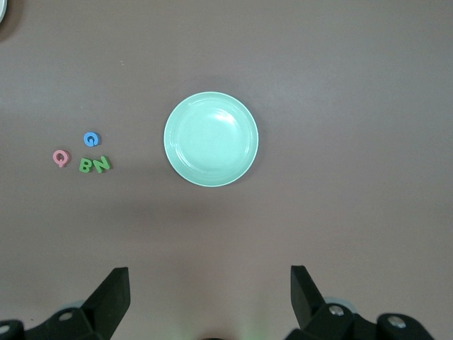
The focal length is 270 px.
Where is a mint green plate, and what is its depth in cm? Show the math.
Pixel: (211, 131)
Endpoints: (163, 139), (257, 139)
Size in pixels = 257 - 163 = 94 px
Actual size ≈ 19.8 cm
Distance from the camera = focal length · actual size / size in pixels = 270 · 19.8 / 94 = 56.9 cm
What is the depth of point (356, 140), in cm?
59.1
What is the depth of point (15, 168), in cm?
61.6
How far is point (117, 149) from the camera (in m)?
0.60
